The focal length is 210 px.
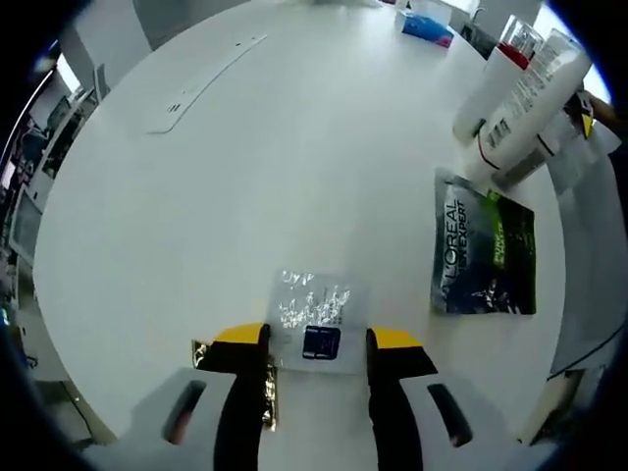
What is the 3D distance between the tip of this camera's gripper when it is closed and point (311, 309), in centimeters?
0.4

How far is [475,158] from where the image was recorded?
0.438 feet

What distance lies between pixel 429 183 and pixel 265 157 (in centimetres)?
13.6

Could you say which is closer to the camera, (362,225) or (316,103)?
(362,225)

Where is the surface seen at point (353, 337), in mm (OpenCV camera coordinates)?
(23, 64, 118)

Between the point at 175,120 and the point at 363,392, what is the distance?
326 mm

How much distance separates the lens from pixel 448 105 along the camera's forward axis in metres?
0.187

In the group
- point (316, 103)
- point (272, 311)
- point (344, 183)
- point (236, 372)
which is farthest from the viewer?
point (316, 103)

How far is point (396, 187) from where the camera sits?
0.485ft

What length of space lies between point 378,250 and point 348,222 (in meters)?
0.028

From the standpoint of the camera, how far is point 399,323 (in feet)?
0.396

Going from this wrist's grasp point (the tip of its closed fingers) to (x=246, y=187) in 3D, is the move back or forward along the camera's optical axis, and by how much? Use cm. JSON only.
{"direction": "forward", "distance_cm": 2.3}

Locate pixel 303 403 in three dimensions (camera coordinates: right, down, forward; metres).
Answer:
(-0.010, 0.114, 0.105)

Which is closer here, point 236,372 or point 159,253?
point 236,372

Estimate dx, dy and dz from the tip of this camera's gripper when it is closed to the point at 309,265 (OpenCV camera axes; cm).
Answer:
(-0.3, -3.1, 0.7)

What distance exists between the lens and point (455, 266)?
0.421 ft

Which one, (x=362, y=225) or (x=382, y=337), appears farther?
(x=362, y=225)

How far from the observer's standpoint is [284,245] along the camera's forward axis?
5.32 inches

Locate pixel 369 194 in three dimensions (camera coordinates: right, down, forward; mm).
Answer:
(37, -29, 146)

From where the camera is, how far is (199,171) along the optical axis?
15.3 cm

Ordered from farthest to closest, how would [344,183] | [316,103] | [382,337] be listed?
1. [316,103]
2. [344,183]
3. [382,337]

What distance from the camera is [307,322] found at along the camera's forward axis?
0.398 feet

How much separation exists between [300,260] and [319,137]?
0.103 metres

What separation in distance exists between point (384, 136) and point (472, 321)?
6.79 inches

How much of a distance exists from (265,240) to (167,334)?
0.365 feet

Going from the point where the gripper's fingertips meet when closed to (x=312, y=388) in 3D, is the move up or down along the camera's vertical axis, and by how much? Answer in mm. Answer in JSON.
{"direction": "down", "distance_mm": 50}

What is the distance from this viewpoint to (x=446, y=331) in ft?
0.386
